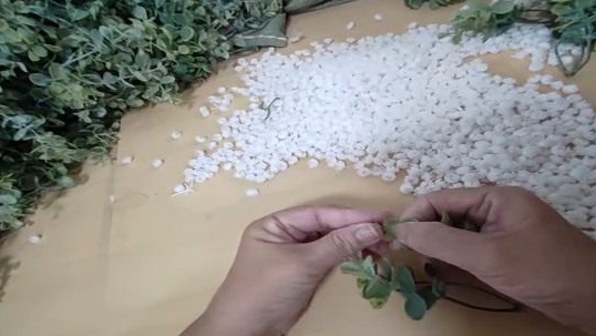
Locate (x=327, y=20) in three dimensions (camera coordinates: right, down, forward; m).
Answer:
(0.035, -0.227, 0.416)

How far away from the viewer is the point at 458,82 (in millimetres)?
292

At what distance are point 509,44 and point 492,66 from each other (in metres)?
0.032

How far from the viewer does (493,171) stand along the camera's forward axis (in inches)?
8.99

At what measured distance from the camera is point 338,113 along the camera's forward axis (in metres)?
0.305

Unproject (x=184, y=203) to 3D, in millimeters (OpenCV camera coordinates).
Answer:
(-101, 42, 307)

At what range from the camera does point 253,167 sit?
0.303 metres

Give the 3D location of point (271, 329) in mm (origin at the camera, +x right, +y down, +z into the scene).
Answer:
(-14, 112, 177)

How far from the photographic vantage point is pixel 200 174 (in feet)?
1.046

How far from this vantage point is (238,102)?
0.366m

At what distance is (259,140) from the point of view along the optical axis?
0.319 metres

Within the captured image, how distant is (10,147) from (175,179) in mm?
197

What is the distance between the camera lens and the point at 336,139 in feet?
0.948

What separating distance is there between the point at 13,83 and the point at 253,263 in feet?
1.121

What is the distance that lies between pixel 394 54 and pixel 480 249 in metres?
0.260

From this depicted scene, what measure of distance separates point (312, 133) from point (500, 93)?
0.151 metres

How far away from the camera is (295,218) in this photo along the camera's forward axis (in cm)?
19.8
